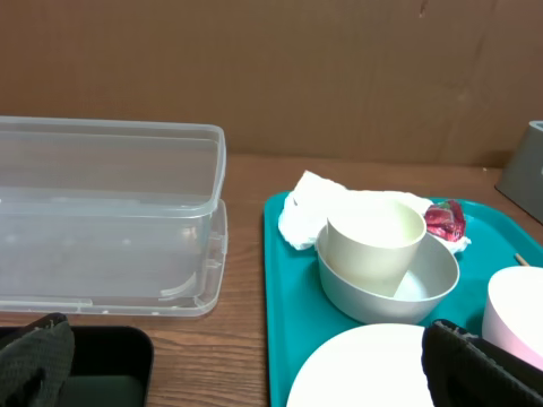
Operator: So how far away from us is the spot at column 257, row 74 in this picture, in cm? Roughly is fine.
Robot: Around 55 cm.
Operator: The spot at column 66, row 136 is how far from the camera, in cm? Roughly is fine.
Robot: Around 39 cm.
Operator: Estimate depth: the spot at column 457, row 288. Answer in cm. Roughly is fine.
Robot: Around 37 cm.
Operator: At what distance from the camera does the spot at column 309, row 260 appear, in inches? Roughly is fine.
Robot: Around 15 in.
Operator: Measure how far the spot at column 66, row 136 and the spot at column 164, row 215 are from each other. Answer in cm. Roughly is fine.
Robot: Around 22 cm.
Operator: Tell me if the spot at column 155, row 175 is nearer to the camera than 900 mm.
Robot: Yes.
